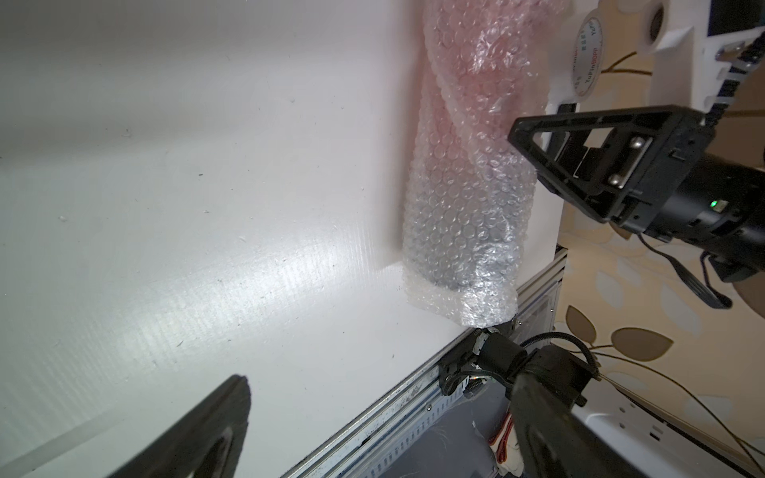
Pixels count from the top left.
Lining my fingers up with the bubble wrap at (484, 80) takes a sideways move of 3 in to the right.
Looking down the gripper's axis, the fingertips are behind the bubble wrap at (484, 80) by 7 in.
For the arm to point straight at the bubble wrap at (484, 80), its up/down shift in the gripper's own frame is 4 in up.
